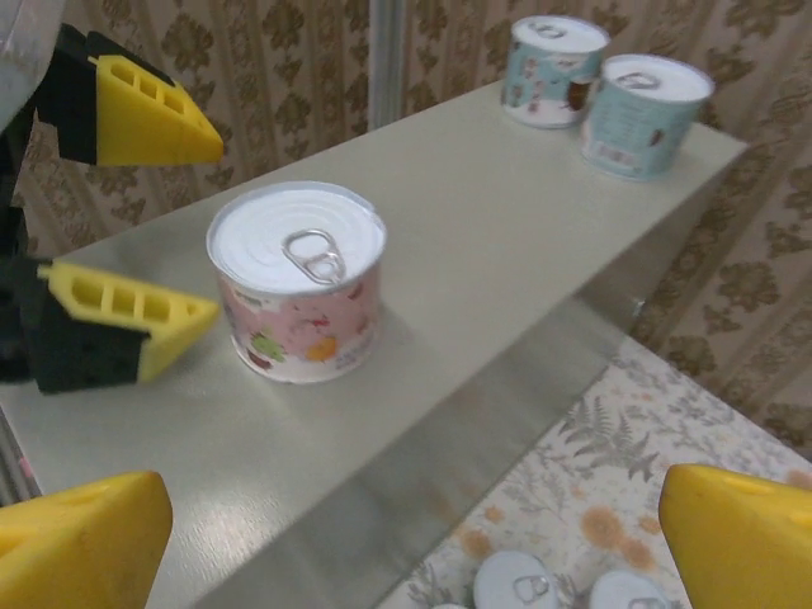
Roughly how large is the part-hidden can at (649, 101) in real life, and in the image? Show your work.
True size ≈ 9.4 cm
Endpoints: (623, 176), (665, 59)
Apparent size = sqrt((665 - 623)^2 + (176 - 59)^2) = 124 px
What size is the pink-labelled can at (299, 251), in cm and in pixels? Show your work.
True size ≈ 9.5 cm
Endpoints: (280, 182), (335, 377)
Apparent size = sqrt((335 - 280)^2 + (377 - 182)^2) = 203 px
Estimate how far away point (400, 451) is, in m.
0.230
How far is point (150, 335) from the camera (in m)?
0.177
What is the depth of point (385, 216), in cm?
32.3
